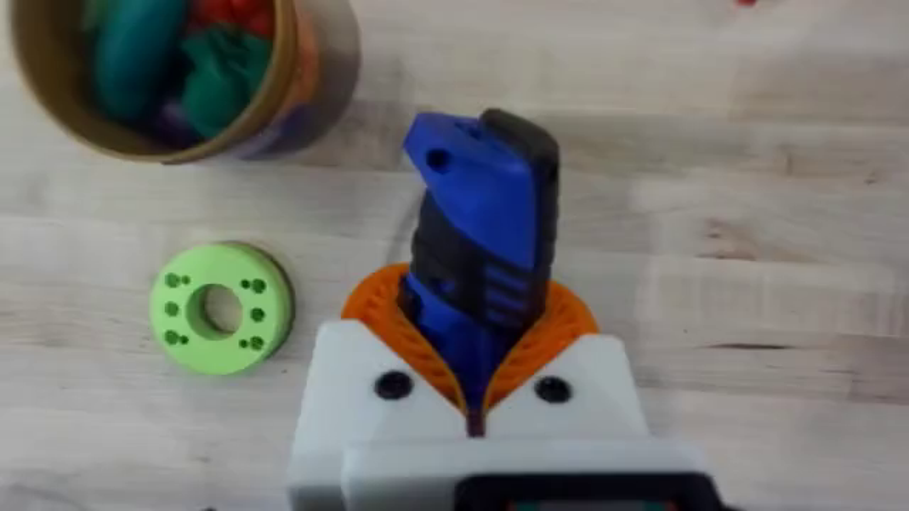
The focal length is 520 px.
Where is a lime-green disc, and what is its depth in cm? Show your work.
Location: (229, 264)
Edges: (151, 308), (291, 308)
Span in the image = 291 - 151 = 140 px
Actual span ≈ 9.1 cm
Distance = focal length × actual span / span in the image = 520 × 9.1 / 140 = 33.8 cm
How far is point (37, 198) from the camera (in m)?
0.360
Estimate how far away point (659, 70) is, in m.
0.340
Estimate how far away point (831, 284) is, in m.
0.345
